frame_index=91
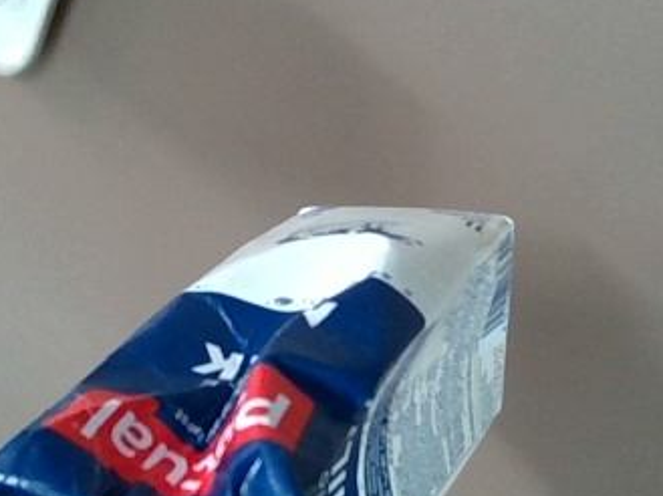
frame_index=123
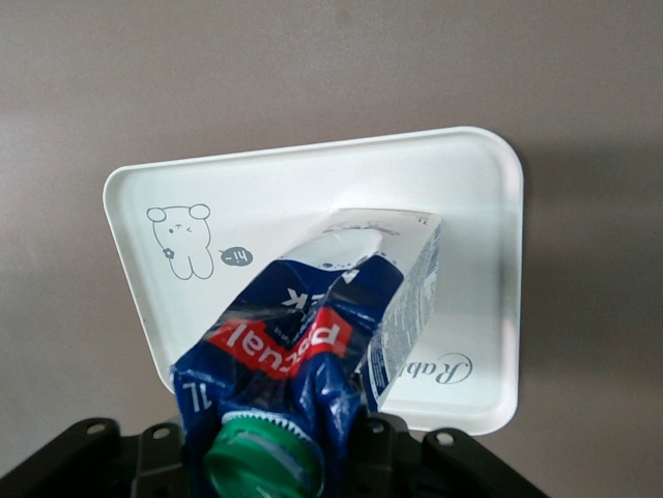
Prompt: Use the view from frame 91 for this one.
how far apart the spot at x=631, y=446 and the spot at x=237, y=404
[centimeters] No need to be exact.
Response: 30 cm

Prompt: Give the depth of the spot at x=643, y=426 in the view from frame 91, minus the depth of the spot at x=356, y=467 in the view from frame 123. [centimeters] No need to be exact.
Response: 28 cm

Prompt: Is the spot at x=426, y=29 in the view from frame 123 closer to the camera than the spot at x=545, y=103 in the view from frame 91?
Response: yes

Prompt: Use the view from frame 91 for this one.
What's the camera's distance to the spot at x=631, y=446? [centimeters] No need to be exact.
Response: 38 cm

